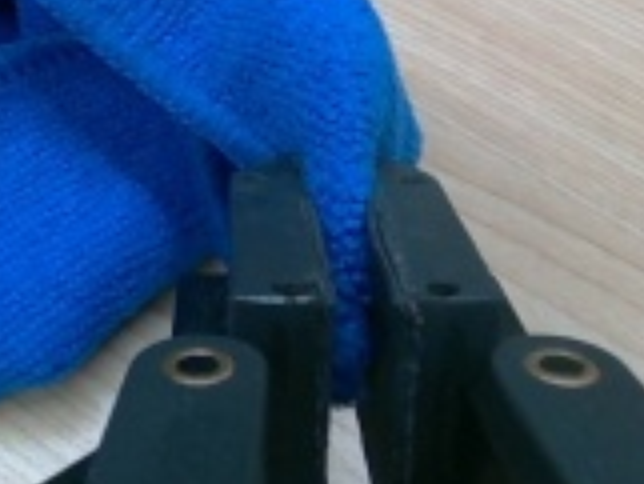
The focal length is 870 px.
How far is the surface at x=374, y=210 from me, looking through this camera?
9.5 cm.

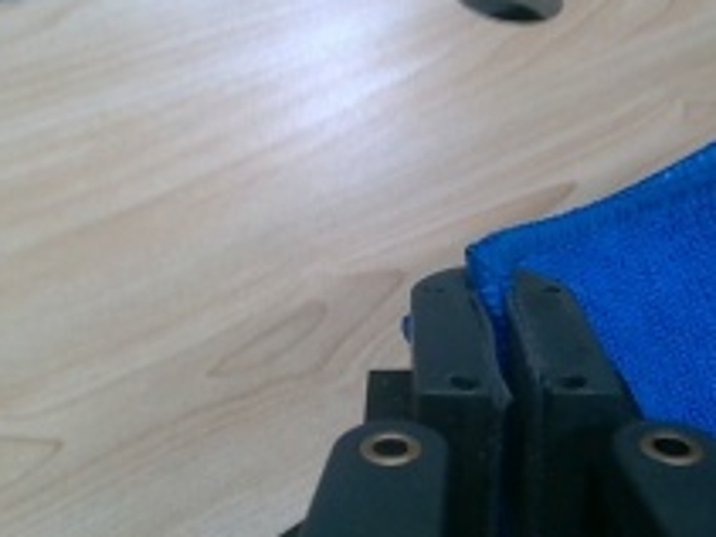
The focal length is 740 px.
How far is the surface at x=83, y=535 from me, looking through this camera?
16.3 cm.

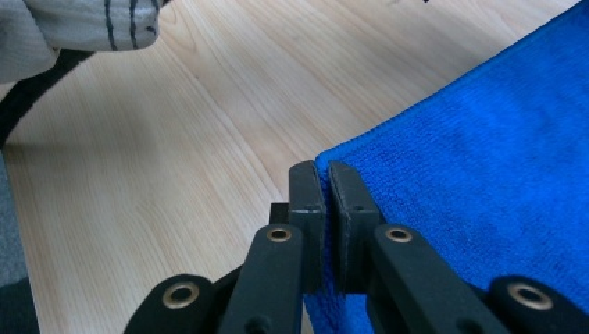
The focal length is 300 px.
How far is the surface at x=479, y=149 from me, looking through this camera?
12.6 cm.

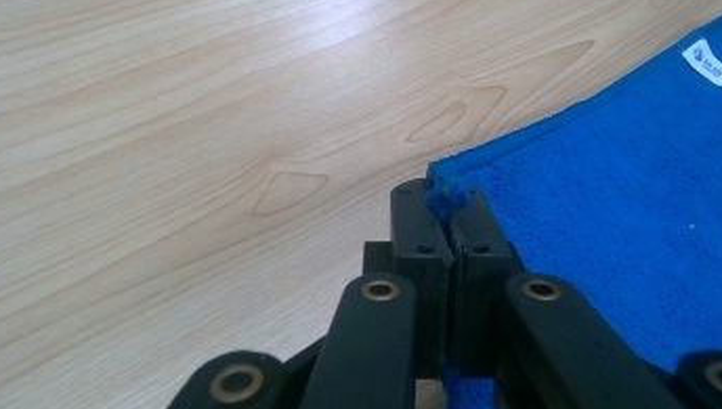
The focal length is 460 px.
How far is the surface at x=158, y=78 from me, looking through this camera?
19.4 cm.

